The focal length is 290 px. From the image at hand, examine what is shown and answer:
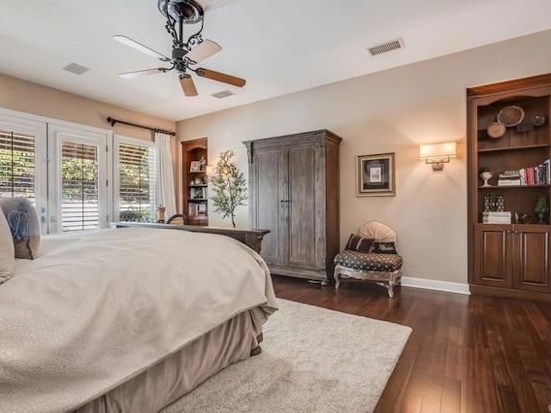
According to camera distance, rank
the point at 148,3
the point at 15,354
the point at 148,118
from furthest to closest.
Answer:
the point at 148,118 → the point at 148,3 → the point at 15,354

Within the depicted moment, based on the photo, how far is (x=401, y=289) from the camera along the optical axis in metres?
3.74

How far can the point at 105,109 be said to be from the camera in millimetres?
5120

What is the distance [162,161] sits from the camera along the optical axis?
19.6 ft

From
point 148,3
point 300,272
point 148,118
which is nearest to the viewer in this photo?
point 148,3

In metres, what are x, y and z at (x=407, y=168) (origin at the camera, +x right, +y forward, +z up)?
(1.79, 3.88, 0.52)

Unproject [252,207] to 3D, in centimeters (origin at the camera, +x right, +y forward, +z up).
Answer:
(-37, 465, -2)

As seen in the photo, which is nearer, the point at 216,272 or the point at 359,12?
the point at 216,272

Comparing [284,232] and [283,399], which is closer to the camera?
[283,399]

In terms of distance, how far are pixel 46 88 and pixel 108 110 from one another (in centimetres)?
92

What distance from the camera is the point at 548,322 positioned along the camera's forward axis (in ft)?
8.62

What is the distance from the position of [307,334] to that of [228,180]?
3.56 meters

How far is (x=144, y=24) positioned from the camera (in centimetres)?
296

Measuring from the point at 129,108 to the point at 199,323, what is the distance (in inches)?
207

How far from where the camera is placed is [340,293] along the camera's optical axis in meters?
3.60

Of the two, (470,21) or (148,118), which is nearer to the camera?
(470,21)

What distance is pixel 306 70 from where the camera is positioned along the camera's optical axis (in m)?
3.99

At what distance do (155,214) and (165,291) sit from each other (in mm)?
4900

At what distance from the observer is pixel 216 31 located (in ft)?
10.1

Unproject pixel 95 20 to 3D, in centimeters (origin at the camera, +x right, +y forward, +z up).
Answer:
(-181, 289, 186)

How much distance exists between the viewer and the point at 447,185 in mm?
3630

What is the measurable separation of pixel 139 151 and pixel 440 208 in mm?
5313

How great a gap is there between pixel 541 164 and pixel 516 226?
2.77 ft
